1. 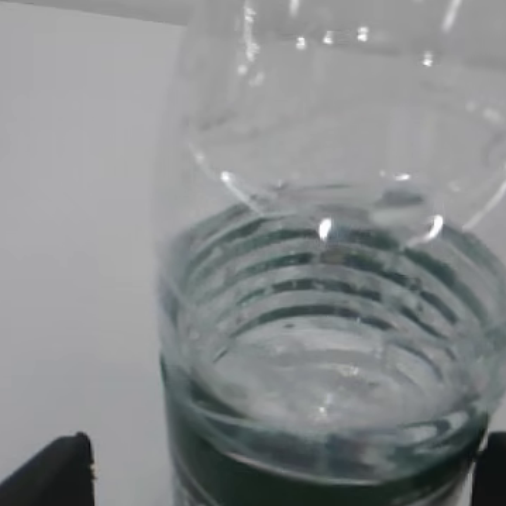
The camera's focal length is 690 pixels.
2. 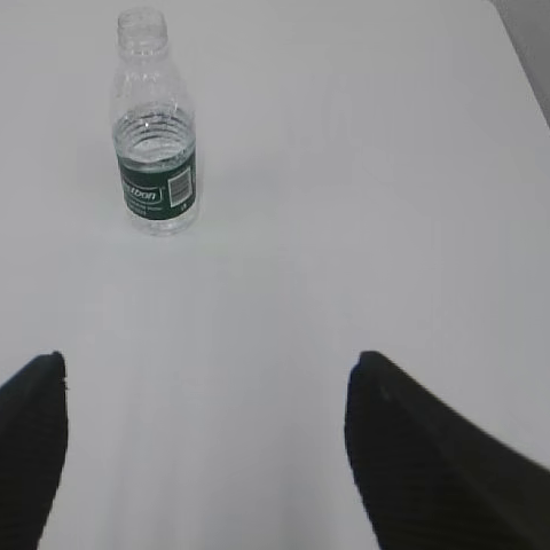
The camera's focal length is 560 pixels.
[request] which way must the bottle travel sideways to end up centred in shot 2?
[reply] right
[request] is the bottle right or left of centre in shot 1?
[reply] right
